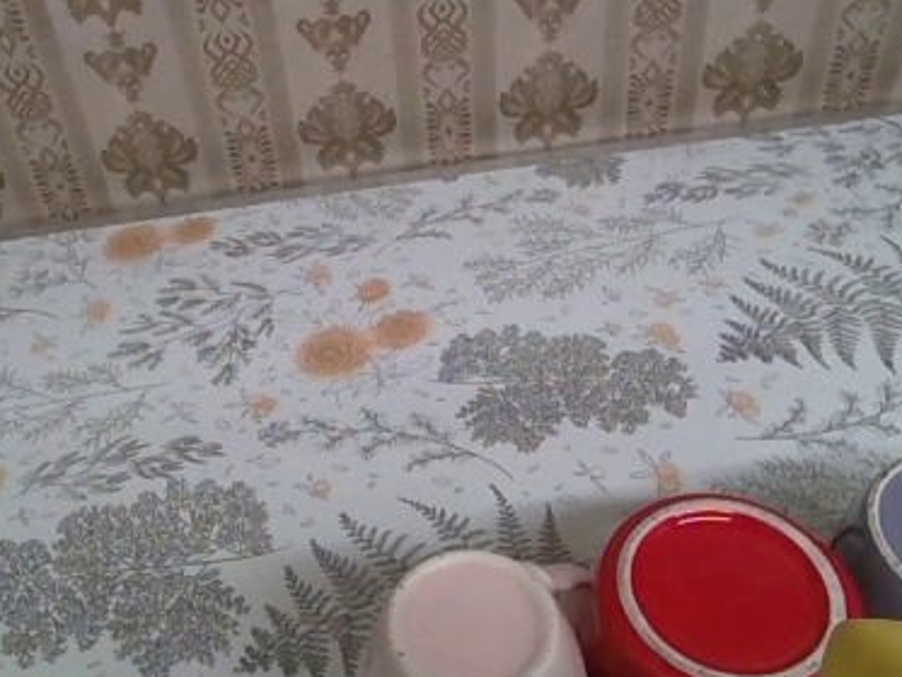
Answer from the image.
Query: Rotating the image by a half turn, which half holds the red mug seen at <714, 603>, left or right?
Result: left
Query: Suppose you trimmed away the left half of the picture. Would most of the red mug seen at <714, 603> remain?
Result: yes
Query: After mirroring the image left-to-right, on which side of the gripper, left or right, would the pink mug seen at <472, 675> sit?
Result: left
